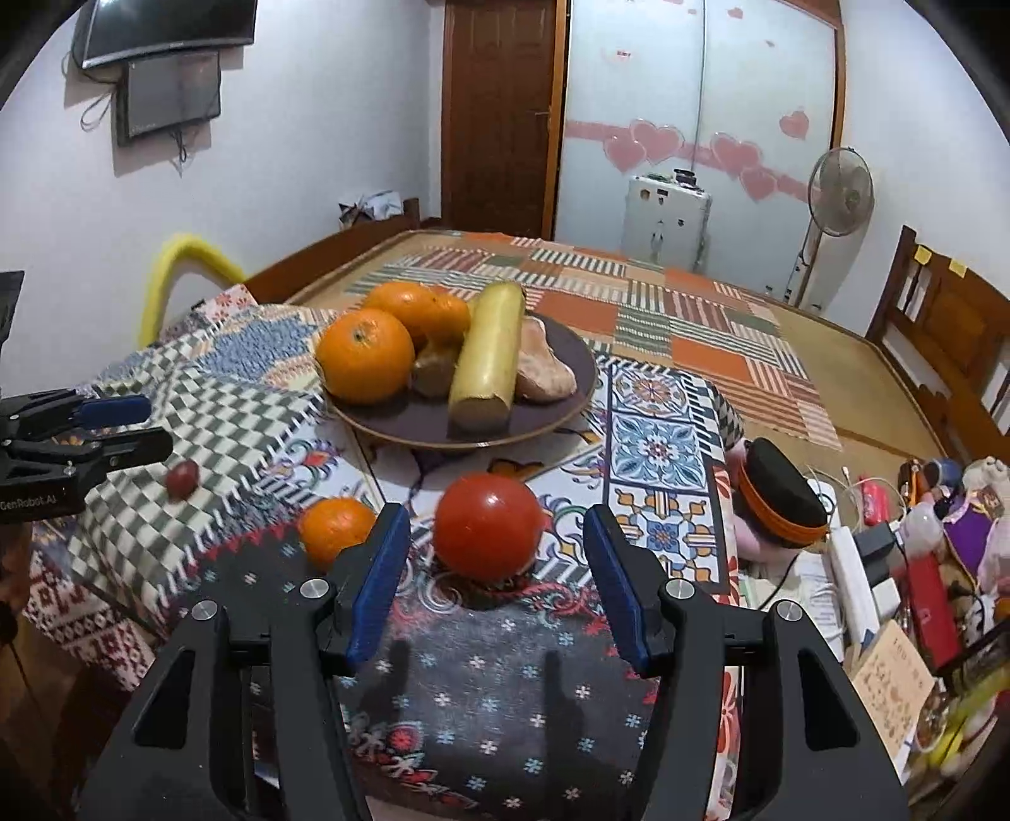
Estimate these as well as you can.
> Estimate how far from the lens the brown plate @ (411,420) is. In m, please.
Roughly 0.240 meters.
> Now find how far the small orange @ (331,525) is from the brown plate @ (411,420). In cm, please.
I get 10.0 centimeters.
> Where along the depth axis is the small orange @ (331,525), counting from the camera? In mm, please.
Its depth is about 153 millimeters.
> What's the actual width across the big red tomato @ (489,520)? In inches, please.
Maybe 1.8 inches.
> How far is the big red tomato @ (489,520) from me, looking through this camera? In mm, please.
I'd say 153 millimeters.
